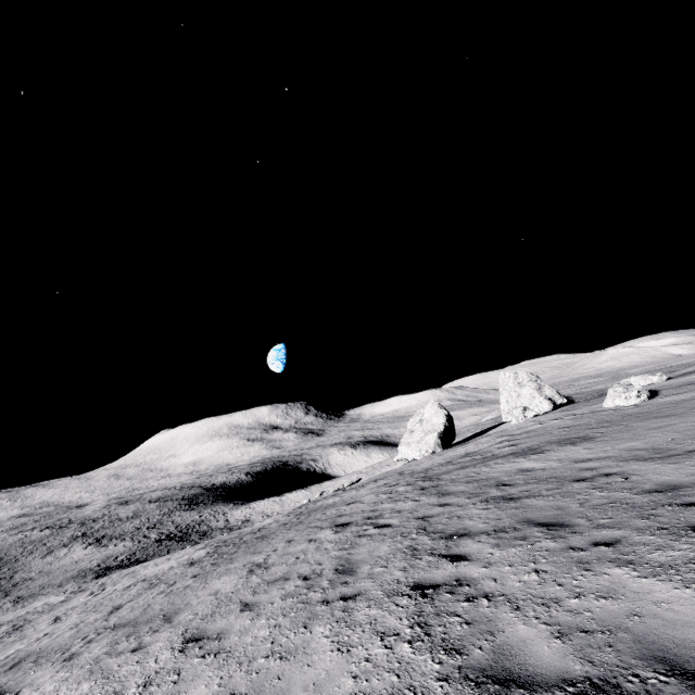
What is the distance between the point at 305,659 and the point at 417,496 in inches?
330

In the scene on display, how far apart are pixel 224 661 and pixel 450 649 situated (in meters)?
3.33

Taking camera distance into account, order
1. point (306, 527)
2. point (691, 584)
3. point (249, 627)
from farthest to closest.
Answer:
1. point (306, 527)
2. point (249, 627)
3. point (691, 584)

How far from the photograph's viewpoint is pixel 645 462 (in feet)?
28.9

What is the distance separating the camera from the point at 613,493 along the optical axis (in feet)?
23.9

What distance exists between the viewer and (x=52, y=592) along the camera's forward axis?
1502 inches

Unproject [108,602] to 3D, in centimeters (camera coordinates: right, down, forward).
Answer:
(-885, 941, 1284)

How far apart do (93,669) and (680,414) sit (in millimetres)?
18673

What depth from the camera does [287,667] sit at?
4.43 m

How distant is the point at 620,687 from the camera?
2916mm

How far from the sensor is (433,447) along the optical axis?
3566 centimetres

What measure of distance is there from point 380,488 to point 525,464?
34.0 ft

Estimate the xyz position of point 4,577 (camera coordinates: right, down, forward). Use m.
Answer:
(-53.02, 35.55, 53.78)

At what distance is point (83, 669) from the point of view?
20.8 feet

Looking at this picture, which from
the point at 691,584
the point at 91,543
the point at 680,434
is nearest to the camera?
the point at 691,584

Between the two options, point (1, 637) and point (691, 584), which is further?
point (1, 637)

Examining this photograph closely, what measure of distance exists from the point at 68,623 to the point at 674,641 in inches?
627

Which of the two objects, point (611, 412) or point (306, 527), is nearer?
point (306, 527)

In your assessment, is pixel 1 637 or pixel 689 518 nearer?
pixel 689 518

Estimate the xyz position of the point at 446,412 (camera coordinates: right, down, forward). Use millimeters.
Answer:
(11259, 7321, 39375)

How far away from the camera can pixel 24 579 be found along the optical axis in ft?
166

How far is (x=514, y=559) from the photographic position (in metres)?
5.53

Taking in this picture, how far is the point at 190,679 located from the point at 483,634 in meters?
4.05
